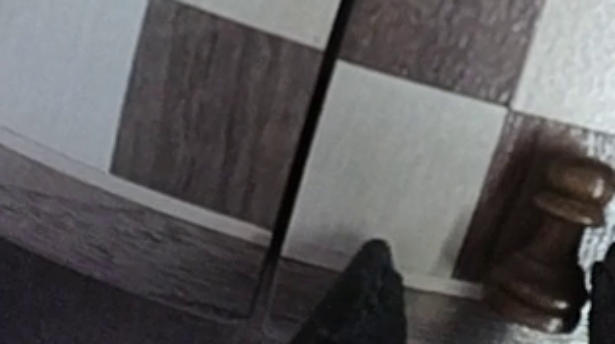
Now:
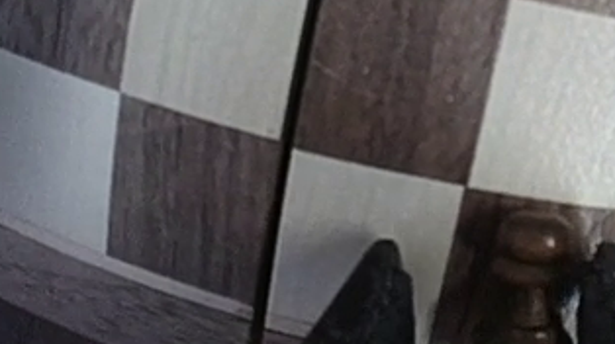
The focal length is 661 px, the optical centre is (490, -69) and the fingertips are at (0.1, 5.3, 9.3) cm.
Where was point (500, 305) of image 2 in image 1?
[528, 236]
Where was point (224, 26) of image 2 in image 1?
out of view
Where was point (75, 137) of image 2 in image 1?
[89, 38]
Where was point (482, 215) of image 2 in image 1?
[521, 140]
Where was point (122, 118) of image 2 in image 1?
[148, 18]
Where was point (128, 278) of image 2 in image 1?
[132, 200]
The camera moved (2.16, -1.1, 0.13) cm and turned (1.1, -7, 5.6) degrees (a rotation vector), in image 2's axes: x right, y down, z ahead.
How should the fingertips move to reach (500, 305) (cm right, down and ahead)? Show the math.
In image 1: (528, 236)
Lens distortion: noticeable, but triangulation still works here
With the camera's turn undone = (528, 236) rotated by (-1.1, 7, -5.6) degrees = (642, 248)
Parallax in x = 642 - 500 = 142 px
Pixels from centre = 642 - 490 = 152 px
Depth = (focal length * move right - pixels from centre * move ahead) / parallax = (661 * 2.16 - 152 * 0.13) / 142 = (1427.76 - 19.76) / 142 = 1408 / 142 = 9.9 cm
Right of the camera: about 0.2 cm
Down from the camera: about 6.3 cm
From the fingertips = (right, down, depth) - fingertips = (0.2, 6.3, 9.9) - (0.1, 5.3, 9.3) = (0.1, 1.0, 0.6) cm
Between the fingers? maybe
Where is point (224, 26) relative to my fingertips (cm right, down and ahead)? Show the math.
In image 1: out of view, so can't triangulate
Depth by eye: about 9.5 cm
Right of the camera: about -4.1 cm
Down from the camera: about 1.5 cm
From the fingertips = (right, down, depth) - fingertips = (-4.1, 1.5, 9.5) - (0.1, 5.3, 9.3) = (-4.2, -3.8, 0.2) cm
Between the fingers? no
